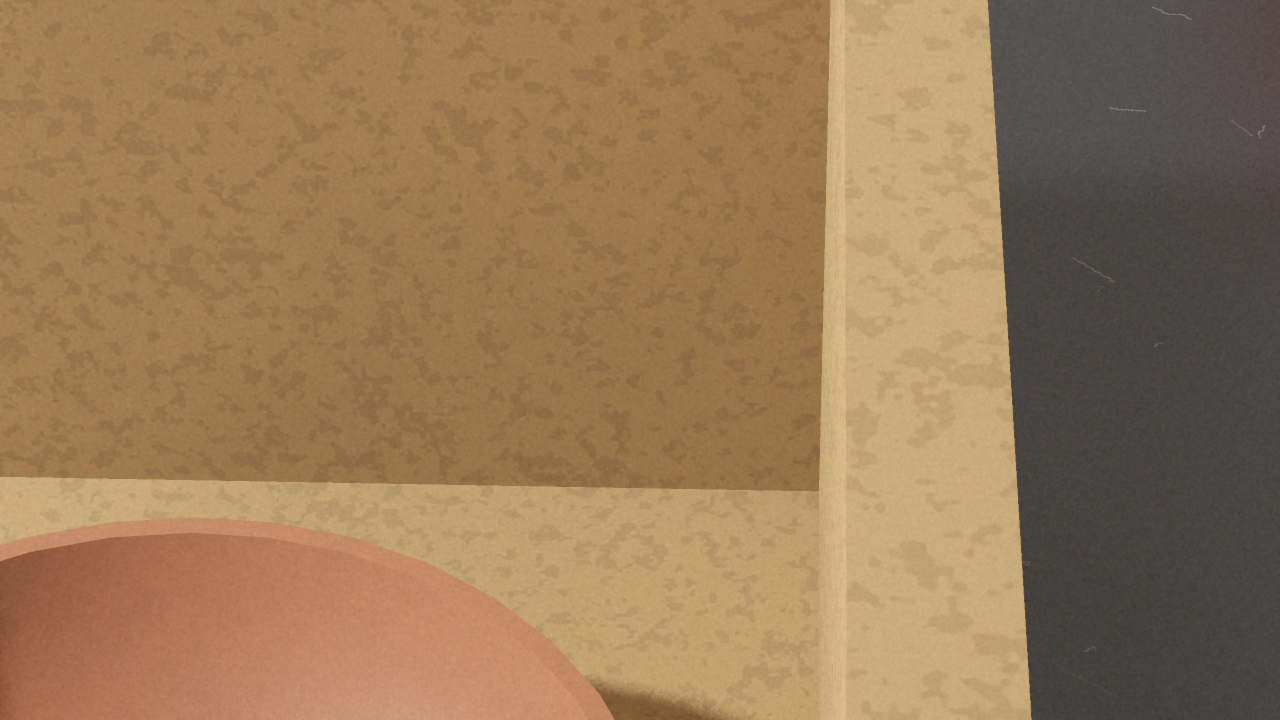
Input: Would the spot at pixel x=636, y=506 be more than 800 mm from the camera in this shot? (Y/N)
Output: N
Input: what is distance of the spot at pixel x=111, y=441 to the camera
Answer in a sentence.
Output: The camera sees the spot at pixel x=111, y=441 at a depth of 497 mm.
Input: please estimate depth for the spot at pixel x=1171, y=165
Answer in a sentence.
Output: Looking through the camera, the spot at pixel x=1171, y=165 is about 562 mm away.
Input: What's the camera depth reading for the spot at pixel x=507, y=258? Answer in a sentence.
Output: The distance from the camera to the spot at pixel x=507, y=258 comes out to 470 mm.
Input: Guess how far the spot at pixel x=490, y=522 is from the lens. Answer in a sentence.
Output: The spot at pixel x=490, y=522 appears at a camera distance of 494 mm.
